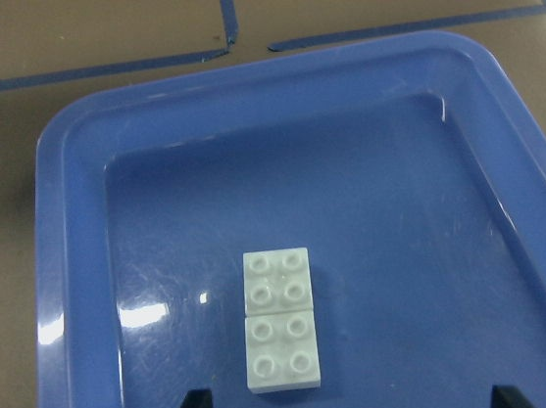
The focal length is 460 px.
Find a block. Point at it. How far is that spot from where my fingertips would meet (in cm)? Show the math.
Where the fingertips would meet: at (349, 398), depth: about 16.0 cm
Block: at (281, 349), depth: about 20.8 cm
Forward = object depth - fingertip depth = 20.8 - 16.0 = 4.8 cm
Right of the fingertips: about -2.7 cm
Down from the fingertips: about -0.5 cm
Distance = sqrt(forward^2 + right^2 + down^2) = sqrt(4.8^2 + (-2.7)^2 + (-0.5)^2) = 5.5 cm
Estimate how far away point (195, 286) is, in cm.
24.1
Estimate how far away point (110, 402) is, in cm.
21.1
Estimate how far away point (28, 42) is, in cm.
32.5
